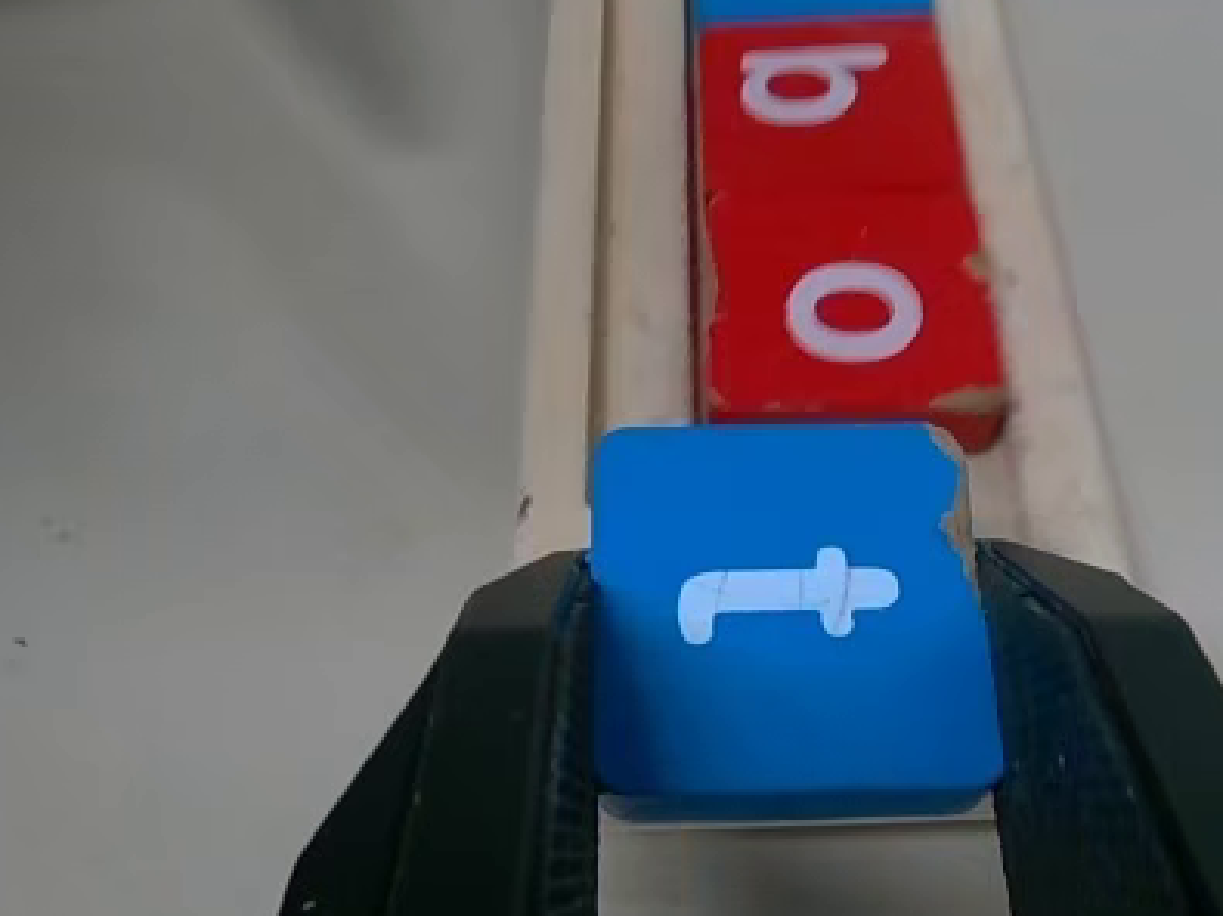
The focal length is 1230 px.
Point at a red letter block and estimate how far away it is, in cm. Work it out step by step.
Location: (849, 304)
Edge pixels: (707, 321), (992, 321)
Span in the image = 992 - 707 = 285 px
Physical span ≈ 3.0 cm
Distance from the camera = focal length * physical span / span in the image = 1230 * 3.0 / 285 = 12.9 cm
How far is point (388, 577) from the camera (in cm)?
12.9
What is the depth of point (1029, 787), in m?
0.08
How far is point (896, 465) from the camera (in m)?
0.10
